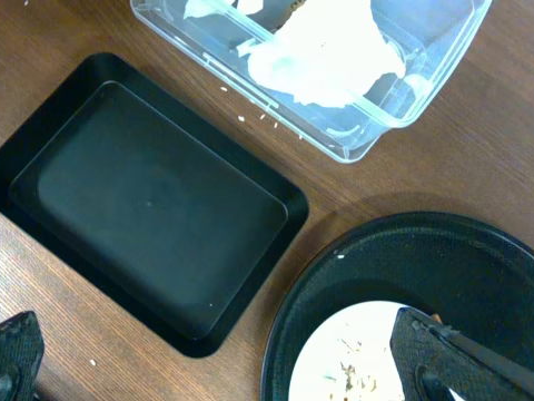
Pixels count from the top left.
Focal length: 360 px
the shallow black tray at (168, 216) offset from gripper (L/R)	left 0.053 m
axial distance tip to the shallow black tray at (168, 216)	0.258 m
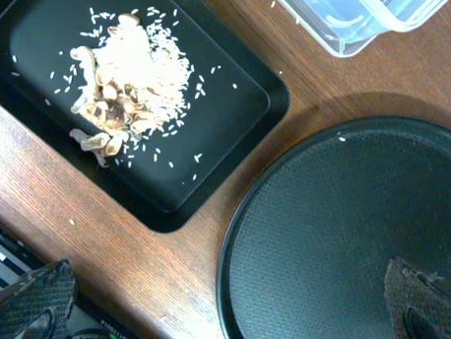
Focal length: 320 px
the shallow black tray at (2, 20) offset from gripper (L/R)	left 0.220 m
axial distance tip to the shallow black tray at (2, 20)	0.260 m
